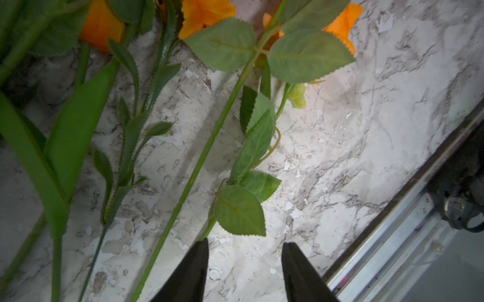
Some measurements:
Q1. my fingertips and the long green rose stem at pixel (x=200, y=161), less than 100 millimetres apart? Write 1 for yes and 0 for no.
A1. 1

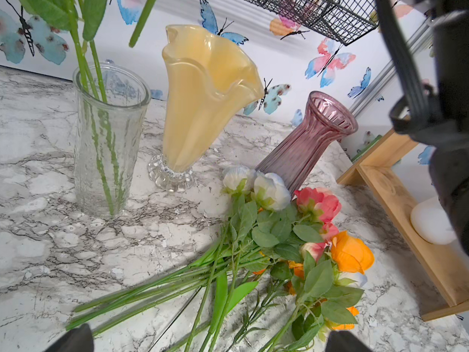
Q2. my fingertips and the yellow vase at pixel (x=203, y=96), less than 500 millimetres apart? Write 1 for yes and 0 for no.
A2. 1

